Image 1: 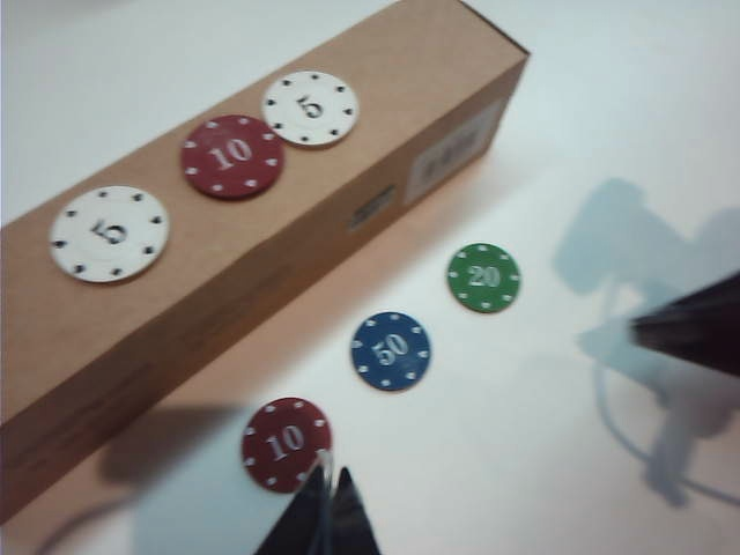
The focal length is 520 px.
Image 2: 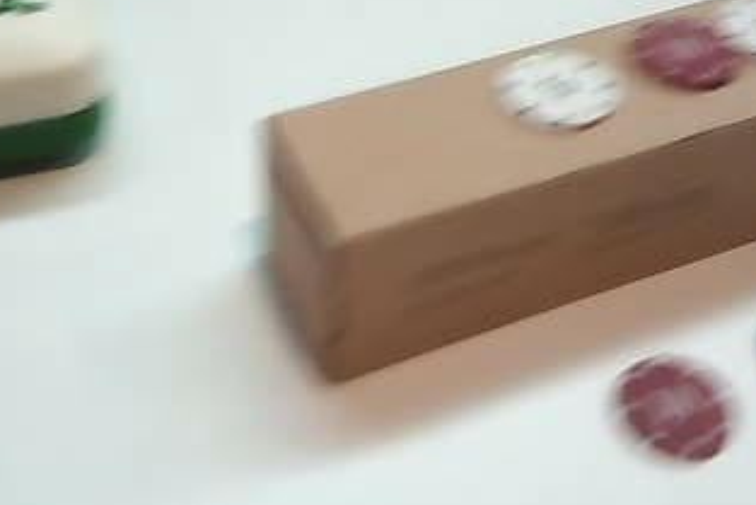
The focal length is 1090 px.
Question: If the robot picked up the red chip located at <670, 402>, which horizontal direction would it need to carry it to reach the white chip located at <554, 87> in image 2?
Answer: left

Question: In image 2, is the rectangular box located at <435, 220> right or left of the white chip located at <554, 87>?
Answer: left

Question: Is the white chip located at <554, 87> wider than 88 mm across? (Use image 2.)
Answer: no

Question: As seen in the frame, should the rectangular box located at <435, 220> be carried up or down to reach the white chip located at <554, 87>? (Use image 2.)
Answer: up

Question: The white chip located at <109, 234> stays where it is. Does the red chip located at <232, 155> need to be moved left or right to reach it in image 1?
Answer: left

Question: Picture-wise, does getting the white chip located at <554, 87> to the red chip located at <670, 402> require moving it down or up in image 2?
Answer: down

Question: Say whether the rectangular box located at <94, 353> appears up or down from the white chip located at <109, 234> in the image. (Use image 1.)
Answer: down

